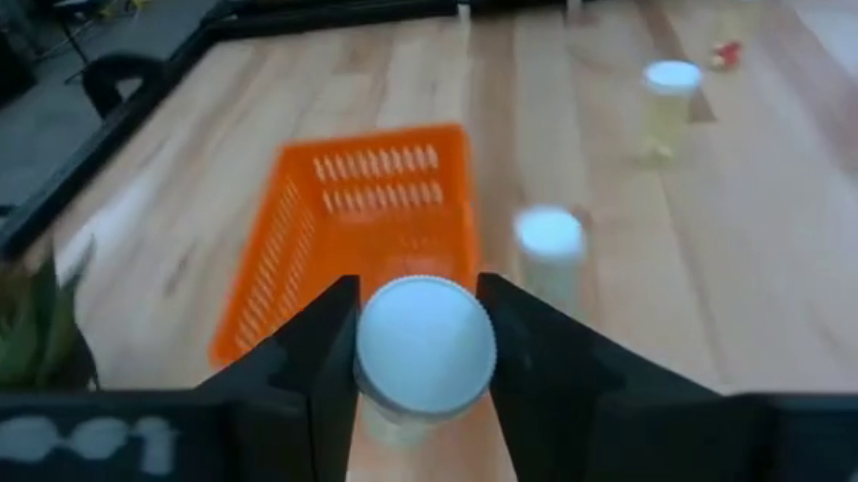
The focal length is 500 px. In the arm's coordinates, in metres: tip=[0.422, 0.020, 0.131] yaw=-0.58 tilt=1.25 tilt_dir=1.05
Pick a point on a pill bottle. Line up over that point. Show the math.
Pill bottle: pixel (421, 348)
Spot straight below the gripper: below the image
Error right in the image ≈ -0.001 m
Error up in the image ≈ -0.021 m, after correcting for the viewing angle (in raw pixels, the point is above the landing spot)
Image right, in the arm's axes = (cos(yaw), sin(yaw)) = (cos(-0.58), sin(-0.58)) = (0.836, -0.548)
Image up, in the arm's axes = (-sin(yaw), cos(yaw)) = (0.548, 0.836)
Move = error right * image right + error up * image up = -0.001 * (0.836, -0.548) + (-0.021) * (0.548, 0.836) = (-0.012, -0.017) m
Goal = tip + move = (0.422, 0.020) + (-0.012, -0.017) = (0.410, 0.003) m
Length of the move = sqrt((-0.012)^2 + (-0.017)^2) = 0.021 m
Lined up to begin with (within 0.02 m)? 0.021 >= 0.02, so no
